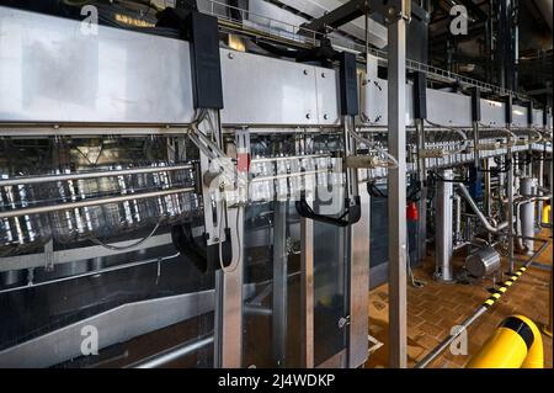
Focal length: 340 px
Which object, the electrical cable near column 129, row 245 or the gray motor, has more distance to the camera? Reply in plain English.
The gray motor.

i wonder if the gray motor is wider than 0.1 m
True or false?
true

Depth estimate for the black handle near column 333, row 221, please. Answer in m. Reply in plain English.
Maybe 1.40 m.

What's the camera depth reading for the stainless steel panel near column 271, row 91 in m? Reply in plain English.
About 1.24 m.

